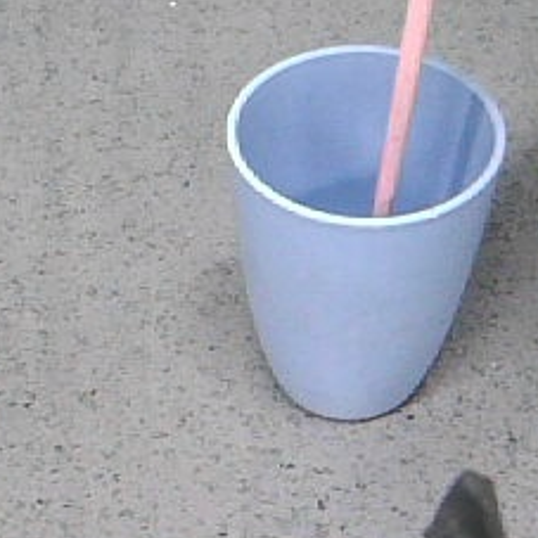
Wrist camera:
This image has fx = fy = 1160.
Between the blue cup at (354,290) and the image centre, which has the smaller pixel x-coordinate, the object or the centre?
A. the object
B. the centre
-> B. the centre
Compared with the spot now at the image centre, does the blue cup at (354,290) slip out of the picture earlier or later when the camera turns right?
A. later
B. earlier
-> A. later
